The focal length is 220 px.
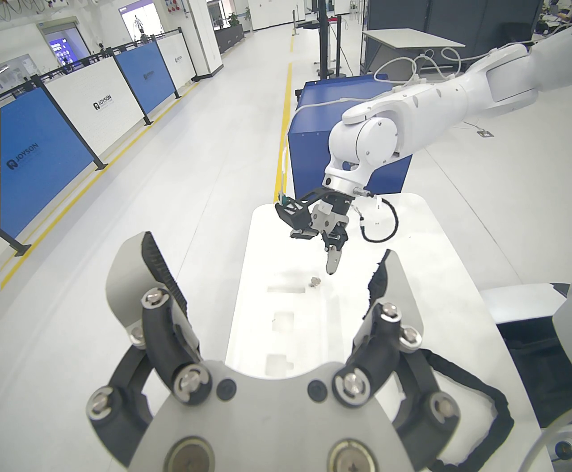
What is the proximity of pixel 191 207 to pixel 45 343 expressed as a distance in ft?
4.496

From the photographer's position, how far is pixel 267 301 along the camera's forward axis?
0.525m

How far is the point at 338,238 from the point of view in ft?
1.333

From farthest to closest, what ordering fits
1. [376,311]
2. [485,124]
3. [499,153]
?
[485,124]
[499,153]
[376,311]

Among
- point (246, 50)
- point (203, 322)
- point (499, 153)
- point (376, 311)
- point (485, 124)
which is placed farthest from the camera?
point (246, 50)

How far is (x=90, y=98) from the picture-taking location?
2.646 m

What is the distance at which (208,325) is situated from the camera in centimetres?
118.5

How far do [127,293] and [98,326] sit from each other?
1.668 meters

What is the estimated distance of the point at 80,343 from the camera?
4.007 ft

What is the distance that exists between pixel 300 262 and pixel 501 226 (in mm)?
1529

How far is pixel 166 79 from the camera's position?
160.49 inches

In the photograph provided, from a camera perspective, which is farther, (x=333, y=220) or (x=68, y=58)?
(x=68, y=58)

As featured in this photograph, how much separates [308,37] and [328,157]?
7.715 m

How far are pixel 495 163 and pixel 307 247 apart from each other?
211.5cm

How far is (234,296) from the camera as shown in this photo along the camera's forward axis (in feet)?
4.191

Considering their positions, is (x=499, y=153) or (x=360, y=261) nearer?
(x=360, y=261)

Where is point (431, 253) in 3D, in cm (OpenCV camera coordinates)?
(43.1, 3.8, 57.0)

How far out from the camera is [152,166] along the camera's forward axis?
101.77 inches

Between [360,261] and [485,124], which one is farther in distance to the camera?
[485,124]

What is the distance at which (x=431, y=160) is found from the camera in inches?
70.95

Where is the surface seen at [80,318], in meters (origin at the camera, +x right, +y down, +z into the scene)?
(-1.278, 0.519, 1.338)

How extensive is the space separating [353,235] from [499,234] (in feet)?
4.262

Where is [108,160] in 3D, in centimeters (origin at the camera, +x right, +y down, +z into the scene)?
(-235.3, -113.0, 294.6)
